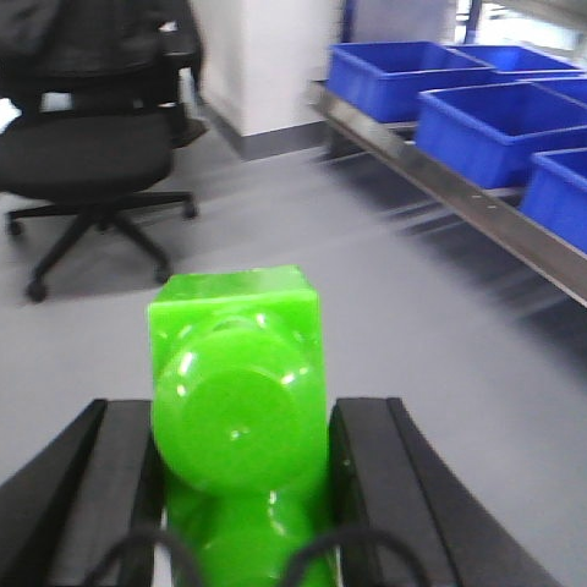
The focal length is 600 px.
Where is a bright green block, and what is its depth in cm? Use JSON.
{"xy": [235, 336], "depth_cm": 9.8}
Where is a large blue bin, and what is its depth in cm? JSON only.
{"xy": [583, 195], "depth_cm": 134.8}
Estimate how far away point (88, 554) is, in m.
0.079
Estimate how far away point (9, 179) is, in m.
1.598
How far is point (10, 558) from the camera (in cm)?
6.9
